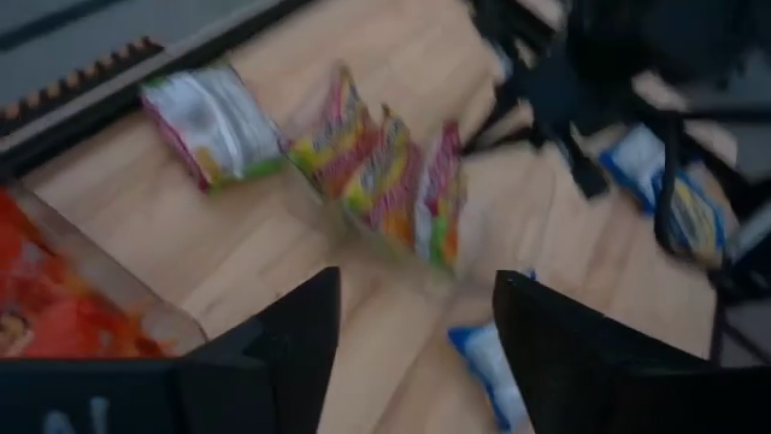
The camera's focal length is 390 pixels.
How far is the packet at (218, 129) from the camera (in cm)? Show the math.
Real span ≈ 12.3 cm
Endpoints: (178, 72), (251, 176)
Span in pixels = √((251 − 178)² + (176 − 72)²) = 127 px
Depth = focal length × real span / span in pixels = 390 × 12.3 / 127 = 37.8 cm
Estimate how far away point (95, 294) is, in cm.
28.8
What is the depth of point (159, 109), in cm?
37.7
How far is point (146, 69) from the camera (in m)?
0.413
